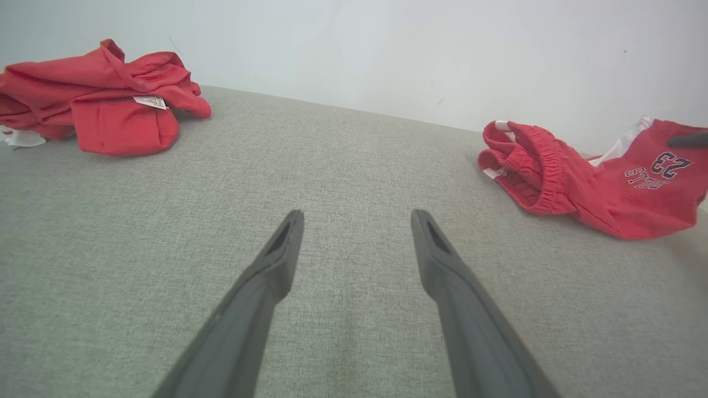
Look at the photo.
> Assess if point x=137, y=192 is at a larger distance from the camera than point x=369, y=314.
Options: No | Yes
Yes
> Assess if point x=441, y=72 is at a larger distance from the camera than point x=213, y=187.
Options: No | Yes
Yes
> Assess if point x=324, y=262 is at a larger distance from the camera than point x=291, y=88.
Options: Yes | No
No
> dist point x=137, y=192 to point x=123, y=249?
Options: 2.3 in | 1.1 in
2.3 in
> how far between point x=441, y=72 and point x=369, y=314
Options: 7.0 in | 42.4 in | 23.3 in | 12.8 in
23.3 in
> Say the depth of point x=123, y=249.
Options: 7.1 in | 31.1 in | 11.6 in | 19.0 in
7.1 in
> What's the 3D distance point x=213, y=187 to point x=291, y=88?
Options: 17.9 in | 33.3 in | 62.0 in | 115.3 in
17.9 in
